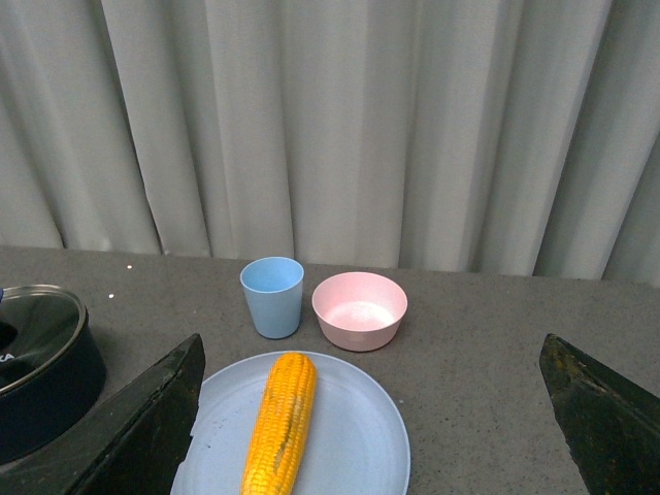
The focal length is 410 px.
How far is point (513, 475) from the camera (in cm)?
36.5
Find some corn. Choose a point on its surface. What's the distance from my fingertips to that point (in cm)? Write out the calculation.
Where the fingertips would meet: pixel (362, 344), depth ≈ 10.0 cm
Corn: pixel (278, 440), depth ≈ 34.1 cm
Forward = object depth - fingertip depth = 34.1 - 10.0 = 24.1 cm
Right of the fingertips ≈ -5.1 cm
Down from the fingertips ≈ 13.5 cm
Straight-line distance = sqrt(forward^2 + right^2 + down^2) = sqrt(24.1^2 + (-5.1)^2 + 13.5^2) = 28.1 cm
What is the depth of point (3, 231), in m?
0.717
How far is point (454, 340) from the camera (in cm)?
51.4
